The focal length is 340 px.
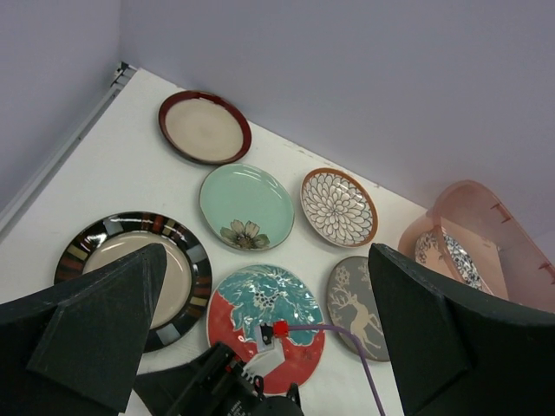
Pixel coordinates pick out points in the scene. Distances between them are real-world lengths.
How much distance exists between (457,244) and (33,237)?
0.931m

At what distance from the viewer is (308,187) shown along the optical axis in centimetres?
76.1

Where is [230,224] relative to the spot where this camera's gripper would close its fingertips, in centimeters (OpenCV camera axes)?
(-8.7, 0.5, 48.9)

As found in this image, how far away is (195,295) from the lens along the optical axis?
20.97 inches

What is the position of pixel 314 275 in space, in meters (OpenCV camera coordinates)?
(0.068, 0.123, 0.669)

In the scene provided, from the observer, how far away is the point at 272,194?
0.713m

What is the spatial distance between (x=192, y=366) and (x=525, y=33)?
28.98 inches

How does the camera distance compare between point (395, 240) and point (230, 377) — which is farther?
point (395, 240)

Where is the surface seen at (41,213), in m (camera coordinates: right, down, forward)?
(-0.364, 0.001, 0.511)

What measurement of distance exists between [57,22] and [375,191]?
72.9cm

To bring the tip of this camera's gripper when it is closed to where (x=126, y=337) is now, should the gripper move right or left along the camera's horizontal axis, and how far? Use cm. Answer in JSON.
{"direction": "left", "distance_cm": 4.5}

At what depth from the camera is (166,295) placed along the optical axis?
529 millimetres

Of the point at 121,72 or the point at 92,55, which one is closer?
the point at 92,55

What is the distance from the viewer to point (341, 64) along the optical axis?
672 millimetres

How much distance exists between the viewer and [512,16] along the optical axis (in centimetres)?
55.9

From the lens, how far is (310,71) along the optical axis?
0.693 metres

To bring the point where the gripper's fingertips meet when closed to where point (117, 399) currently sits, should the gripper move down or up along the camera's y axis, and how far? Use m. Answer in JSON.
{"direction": "down", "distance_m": 0.043}

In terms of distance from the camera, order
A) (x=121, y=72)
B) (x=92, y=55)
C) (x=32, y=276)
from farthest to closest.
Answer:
(x=121, y=72), (x=92, y=55), (x=32, y=276)

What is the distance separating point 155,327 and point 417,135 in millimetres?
661

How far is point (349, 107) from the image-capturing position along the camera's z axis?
2.427 ft

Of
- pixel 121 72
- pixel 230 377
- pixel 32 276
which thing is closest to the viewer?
pixel 230 377

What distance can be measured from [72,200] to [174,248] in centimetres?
17.8

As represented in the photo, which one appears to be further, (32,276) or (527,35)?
(527,35)

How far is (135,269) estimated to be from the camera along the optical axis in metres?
0.118

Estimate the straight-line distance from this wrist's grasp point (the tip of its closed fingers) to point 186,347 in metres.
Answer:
0.424

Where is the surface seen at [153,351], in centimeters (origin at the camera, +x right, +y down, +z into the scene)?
(-18.1, 20.0, 48.5)

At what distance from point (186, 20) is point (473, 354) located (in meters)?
0.746
